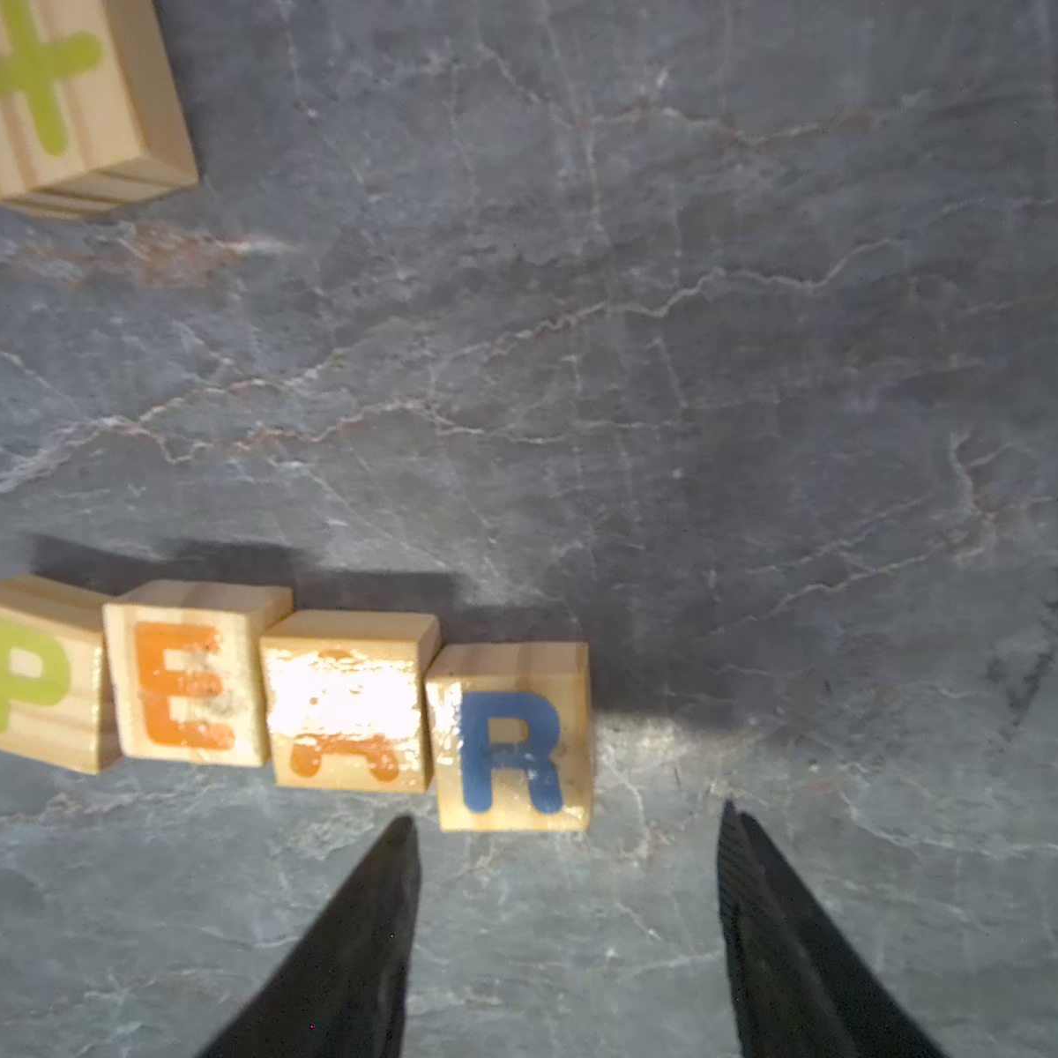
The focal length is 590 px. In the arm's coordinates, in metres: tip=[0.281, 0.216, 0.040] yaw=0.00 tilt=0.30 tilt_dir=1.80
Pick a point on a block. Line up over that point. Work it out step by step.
Block: at (59, 78)
Where the gripper would land: (571, 802)
Offset right in the picture ~ -0.081 m
Offset up in the picture ~ 0.113 m
Picture right, in the arm's axes = (cos(yaw), sin(yaw)) = (cos(0.00), sin(0.00)) = (1.000, 0.000)
Picture up, in the arm's axes = (-sin(yaw), cos(yaw)) = (0.000, 1.000)
Move = offset right * picture right + offset up * picture up = -0.081 * (1.000, 0.000) + 0.113 * (0.000, 1.000) = (-0.081, 0.113) m
New position = tip + move = (0.281, 0.216) + (-0.081, 0.113) = (0.200, 0.329) m
Distance to move = sqrt((-0.081)**2 + 0.113**2) = 0.139 m
Lined up to begin with (within 0.02 m)? 0.139 >= 0.02, so no
